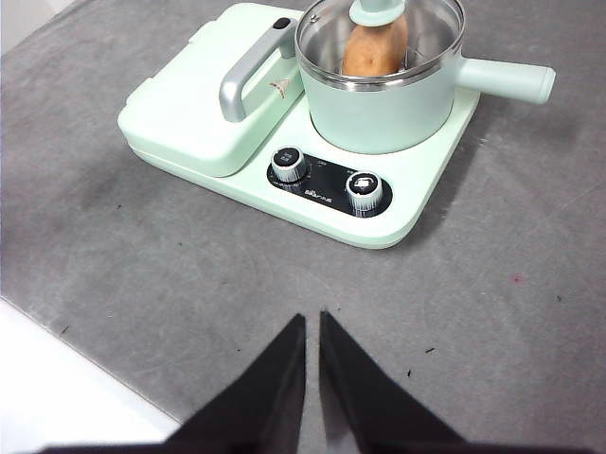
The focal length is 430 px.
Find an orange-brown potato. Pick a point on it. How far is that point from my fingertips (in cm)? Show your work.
Where the fingertips would meet: pixel (314, 328), depth ~ 12.3 cm
Orange-brown potato: pixel (375, 51), depth ~ 39.6 cm
Forward = object depth - fingertip depth = 39.6 - 12.3 = 27.3 cm
Right of the fingertips ~ 5.9 cm
Down from the fingertips ~ -19.1 cm
Total distance = sqrt(forward**2 + right**2 + down**2) = sqrt(27.3**2 + 5.9**2 + (-19.1)**2) = 33.8 cm
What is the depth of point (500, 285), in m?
0.392
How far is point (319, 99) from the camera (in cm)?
40.7
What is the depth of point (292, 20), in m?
0.463
